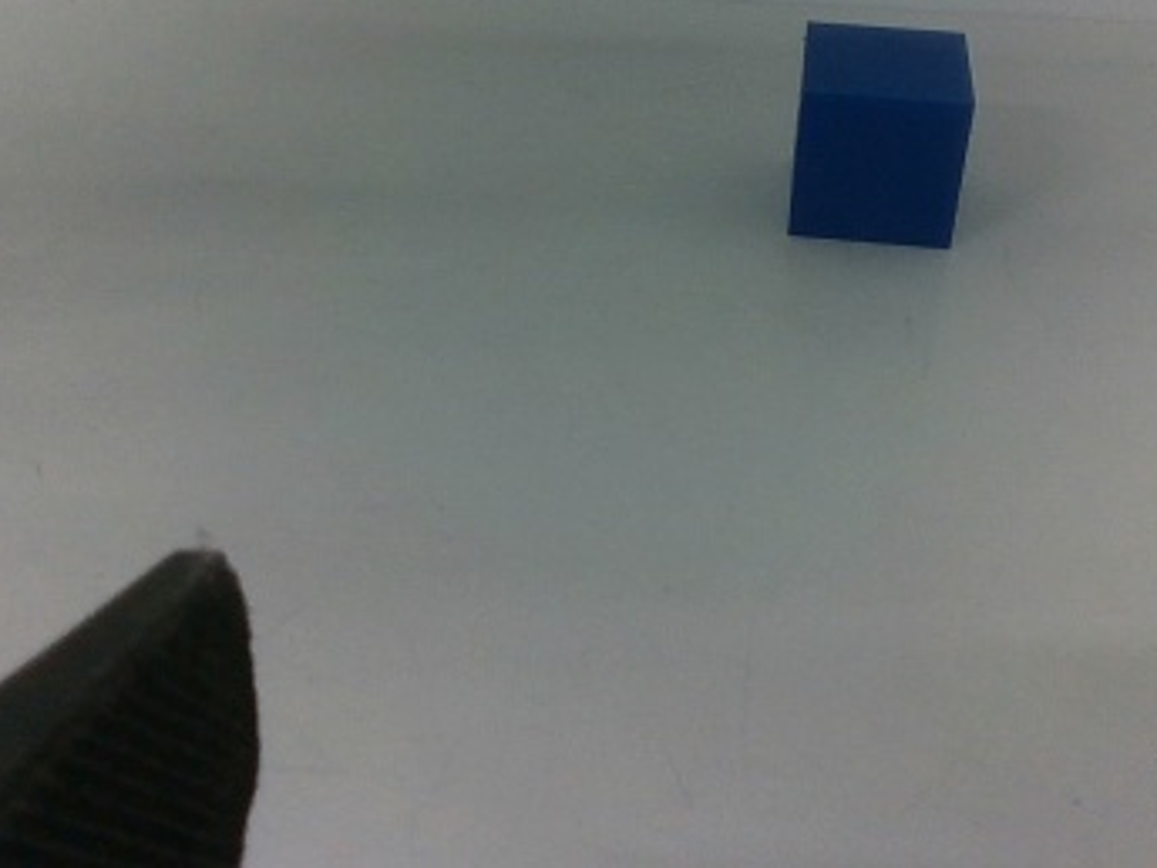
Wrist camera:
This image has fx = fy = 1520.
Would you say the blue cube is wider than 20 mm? yes
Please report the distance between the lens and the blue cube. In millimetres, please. around 449 mm
